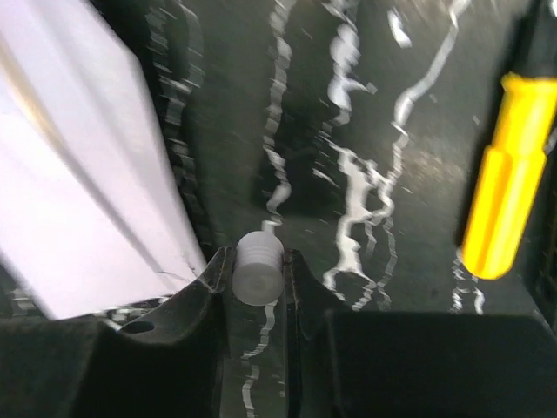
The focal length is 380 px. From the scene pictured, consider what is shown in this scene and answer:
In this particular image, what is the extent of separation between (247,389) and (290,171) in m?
0.157

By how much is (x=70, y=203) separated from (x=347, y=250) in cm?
14.3

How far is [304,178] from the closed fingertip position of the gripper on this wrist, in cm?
4.2

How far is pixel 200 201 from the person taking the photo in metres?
0.183

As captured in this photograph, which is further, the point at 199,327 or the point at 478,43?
the point at 478,43

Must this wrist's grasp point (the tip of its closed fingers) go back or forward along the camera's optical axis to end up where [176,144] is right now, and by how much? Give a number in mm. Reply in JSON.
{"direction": "forward", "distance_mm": 21}

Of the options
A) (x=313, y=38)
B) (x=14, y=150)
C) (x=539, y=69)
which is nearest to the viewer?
(x=539, y=69)

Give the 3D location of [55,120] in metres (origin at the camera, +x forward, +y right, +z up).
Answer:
(0.174, -0.103, 0.041)

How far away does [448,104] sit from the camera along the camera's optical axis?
14.4cm

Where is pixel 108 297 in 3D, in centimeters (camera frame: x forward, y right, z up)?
(22.4, -10.1, -5.3)

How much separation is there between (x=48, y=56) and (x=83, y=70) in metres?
0.017

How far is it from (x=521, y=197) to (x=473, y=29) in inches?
2.47

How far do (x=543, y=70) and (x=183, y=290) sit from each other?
0.130 metres

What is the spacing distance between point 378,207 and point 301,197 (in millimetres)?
35

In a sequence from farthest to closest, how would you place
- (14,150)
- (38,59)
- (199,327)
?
(14,150), (38,59), (199,327)

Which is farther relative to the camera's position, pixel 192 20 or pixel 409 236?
pixel 409 236

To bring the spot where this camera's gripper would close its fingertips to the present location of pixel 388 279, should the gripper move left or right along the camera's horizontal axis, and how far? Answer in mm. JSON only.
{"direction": "right", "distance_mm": 61}

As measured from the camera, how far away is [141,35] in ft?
0.495

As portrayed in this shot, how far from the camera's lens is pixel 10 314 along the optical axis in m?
0.249

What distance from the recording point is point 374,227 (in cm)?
17.4

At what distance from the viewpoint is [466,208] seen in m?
0.162

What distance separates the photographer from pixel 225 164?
17.1 centimetres

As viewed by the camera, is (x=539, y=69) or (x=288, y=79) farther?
(x=288, y=79)

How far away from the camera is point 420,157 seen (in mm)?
155

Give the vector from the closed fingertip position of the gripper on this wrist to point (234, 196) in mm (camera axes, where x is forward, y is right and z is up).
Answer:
(29, -14, 25)

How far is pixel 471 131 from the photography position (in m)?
0.147

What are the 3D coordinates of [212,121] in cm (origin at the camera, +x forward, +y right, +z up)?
(16.3, -2.8, 3.8)
